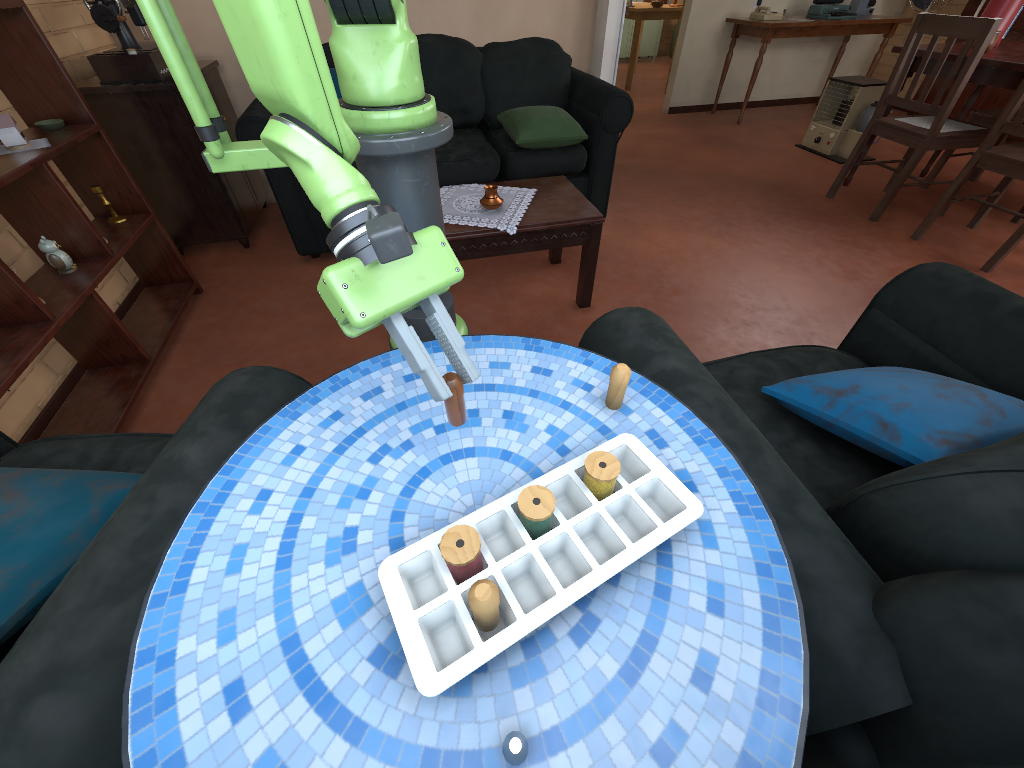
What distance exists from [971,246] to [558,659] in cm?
329.6

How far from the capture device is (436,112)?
0.552 meters

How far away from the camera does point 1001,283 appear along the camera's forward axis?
1.988 meters

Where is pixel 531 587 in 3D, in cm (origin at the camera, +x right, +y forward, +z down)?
(1.6, 34.7, 17.2)

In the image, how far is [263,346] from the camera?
5.558ft

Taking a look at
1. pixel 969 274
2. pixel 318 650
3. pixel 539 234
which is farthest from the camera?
pixel 539 234

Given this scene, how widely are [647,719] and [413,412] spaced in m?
0.353

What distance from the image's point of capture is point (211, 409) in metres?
0.601

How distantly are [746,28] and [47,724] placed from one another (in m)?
5.566

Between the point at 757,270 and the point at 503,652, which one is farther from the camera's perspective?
the point at 757,270

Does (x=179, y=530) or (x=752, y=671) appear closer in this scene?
(x=752, y=671)

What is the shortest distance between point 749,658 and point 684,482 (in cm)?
15.2

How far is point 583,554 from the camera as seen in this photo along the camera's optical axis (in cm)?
33.6

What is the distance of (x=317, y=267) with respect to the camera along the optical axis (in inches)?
84.52

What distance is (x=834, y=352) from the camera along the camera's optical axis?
96.2 centimetres

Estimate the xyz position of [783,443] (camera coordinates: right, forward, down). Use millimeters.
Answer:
(509, 772, 112)

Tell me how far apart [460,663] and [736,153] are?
13.898 ft

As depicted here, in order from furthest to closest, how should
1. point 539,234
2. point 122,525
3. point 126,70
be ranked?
1. point 126,70
2. point 539,234
3. point 122,525

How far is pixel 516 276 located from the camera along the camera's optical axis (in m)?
2.068

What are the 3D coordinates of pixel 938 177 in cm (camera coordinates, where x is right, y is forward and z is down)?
(310.9, 299.7, -150.5)

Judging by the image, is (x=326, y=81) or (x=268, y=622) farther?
(x=268, y=622)

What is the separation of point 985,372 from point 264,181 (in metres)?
3.391

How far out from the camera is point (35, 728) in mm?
349
